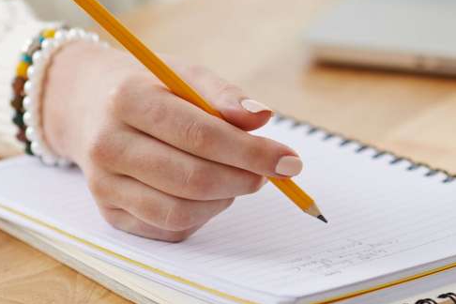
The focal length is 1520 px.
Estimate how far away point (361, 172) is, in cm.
72.3
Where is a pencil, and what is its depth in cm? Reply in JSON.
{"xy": [151, 60], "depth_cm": 65.3}
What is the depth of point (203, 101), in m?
0.66
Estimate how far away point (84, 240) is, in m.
0.67
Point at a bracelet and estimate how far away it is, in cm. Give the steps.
Pixel: (34, 88)
Edge pixels: (26, 153), (51, 28)
Size in the image = √((51 - 26)² + (153 - 28)²) = 127 px
True size ≈ 6.3 cm
Depth = focal length · true size / size in the image = 1520 · 6.3 / 127 = 75.4 cm
